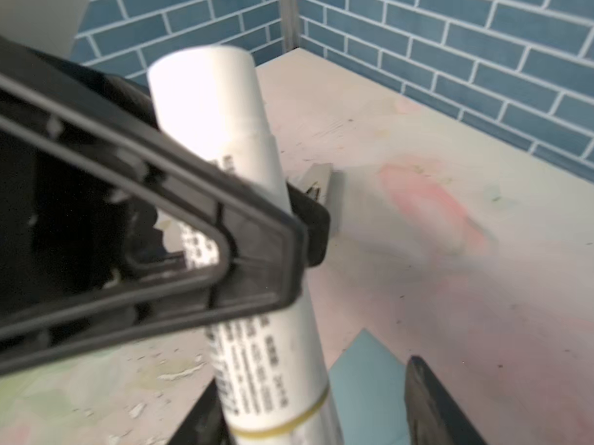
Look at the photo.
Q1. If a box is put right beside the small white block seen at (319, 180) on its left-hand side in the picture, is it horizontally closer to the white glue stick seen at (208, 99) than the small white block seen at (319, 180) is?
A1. yes

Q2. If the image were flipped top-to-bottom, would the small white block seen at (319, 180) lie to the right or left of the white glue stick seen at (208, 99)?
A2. right

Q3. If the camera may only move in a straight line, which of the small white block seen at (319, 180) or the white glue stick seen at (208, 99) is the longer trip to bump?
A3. the small white block

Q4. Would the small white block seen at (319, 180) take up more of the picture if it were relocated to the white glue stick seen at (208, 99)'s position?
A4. yes

